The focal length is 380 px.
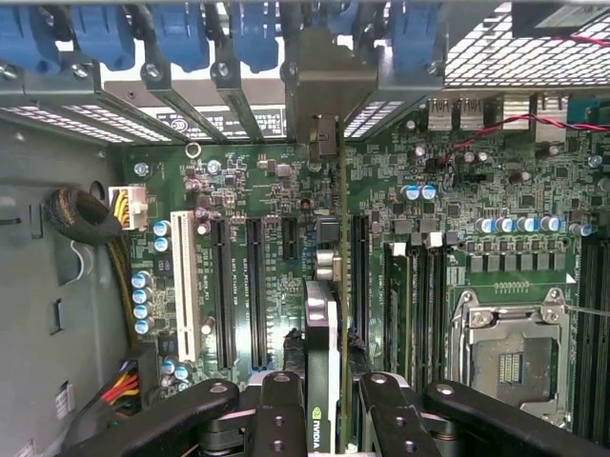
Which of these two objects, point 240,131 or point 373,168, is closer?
point 240,131

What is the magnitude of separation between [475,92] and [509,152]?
55 mm

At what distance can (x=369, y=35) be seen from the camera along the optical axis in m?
0.11

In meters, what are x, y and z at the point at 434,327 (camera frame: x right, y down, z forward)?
(0.080, 0.058, 0.229)

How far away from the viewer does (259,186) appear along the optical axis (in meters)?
0.22

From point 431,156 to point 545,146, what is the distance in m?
0.07

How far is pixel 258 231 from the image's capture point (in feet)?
0.71

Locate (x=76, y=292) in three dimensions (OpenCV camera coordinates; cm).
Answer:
(-11.0, 2.9, 18.0)

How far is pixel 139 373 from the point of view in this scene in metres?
0.20

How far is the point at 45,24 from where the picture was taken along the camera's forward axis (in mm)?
98

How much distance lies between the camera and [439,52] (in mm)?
109

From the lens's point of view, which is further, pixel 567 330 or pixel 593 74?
pixel 567 330

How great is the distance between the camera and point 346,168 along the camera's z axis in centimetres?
22.0

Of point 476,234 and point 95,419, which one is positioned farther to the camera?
point 476,234

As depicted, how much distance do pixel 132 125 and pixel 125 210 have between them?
0.176 feet

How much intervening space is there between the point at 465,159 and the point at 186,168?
15.9 centimetres

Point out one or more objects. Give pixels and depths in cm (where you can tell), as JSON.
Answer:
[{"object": "gpu", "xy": [329, 314]}, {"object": "motherboard", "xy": [457, 248], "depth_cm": 22.7}, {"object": "CPU socket", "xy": [510, 357], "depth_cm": 23.3}]

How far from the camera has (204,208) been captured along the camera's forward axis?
21.3cm
